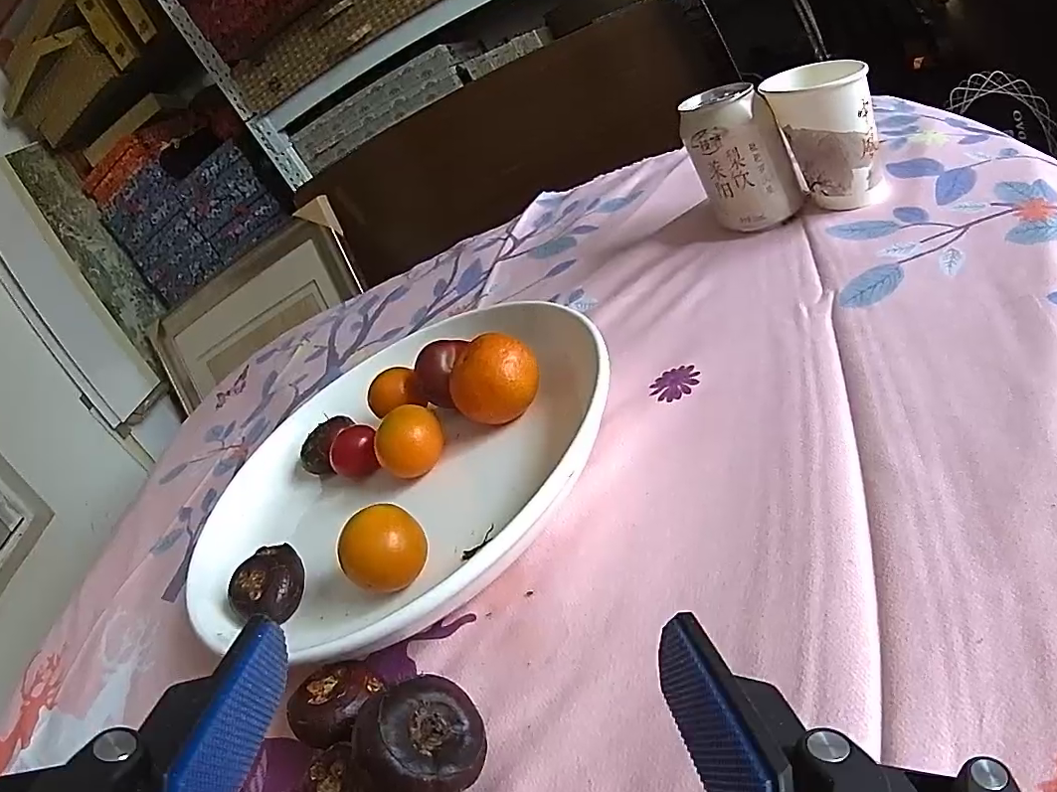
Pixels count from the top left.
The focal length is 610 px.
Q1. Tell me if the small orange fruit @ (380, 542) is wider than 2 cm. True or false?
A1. True

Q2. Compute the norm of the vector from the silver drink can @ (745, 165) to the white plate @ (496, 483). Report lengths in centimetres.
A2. 24.6 cm

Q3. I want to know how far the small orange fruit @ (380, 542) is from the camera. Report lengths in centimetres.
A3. That's 24.2 cm.

